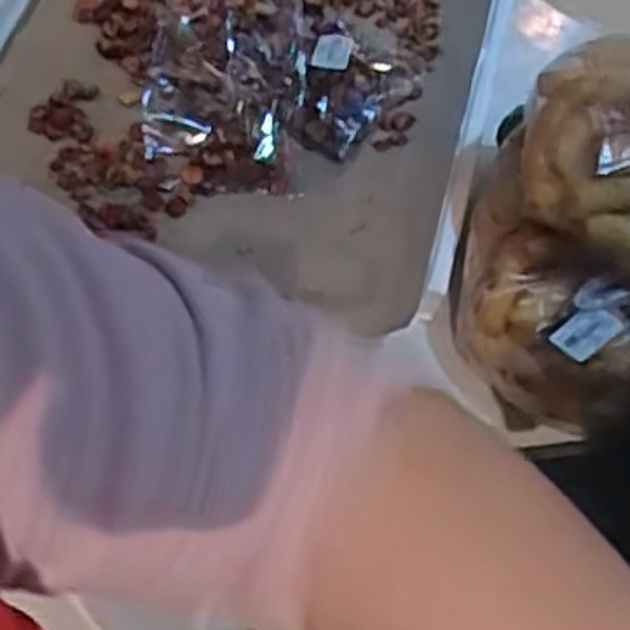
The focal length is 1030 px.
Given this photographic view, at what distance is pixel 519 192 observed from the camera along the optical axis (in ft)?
2.264

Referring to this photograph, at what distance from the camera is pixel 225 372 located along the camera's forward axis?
30.7cm

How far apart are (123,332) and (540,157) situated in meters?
0.462

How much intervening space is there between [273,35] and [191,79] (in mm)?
103

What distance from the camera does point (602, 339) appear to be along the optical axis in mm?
678

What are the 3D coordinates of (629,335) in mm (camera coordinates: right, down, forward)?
(201, 12, 668)

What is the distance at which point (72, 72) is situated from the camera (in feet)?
2.704

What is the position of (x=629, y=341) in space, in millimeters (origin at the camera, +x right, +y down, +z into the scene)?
(201, 15, 667)

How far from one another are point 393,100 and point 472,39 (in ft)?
0.320

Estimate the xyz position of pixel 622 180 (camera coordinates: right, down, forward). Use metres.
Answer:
(0.194, -0.086, 0.647)

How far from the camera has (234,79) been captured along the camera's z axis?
822mm

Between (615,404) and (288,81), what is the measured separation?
1.174 feet

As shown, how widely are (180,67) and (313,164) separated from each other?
0.435ft

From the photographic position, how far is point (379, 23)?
908 mm

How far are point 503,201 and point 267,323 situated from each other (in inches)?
16.44

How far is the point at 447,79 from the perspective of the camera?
0.866 metres

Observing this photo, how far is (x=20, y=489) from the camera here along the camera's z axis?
0.250m

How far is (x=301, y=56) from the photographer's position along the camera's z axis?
834mm

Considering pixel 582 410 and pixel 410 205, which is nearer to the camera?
pixel 582 410
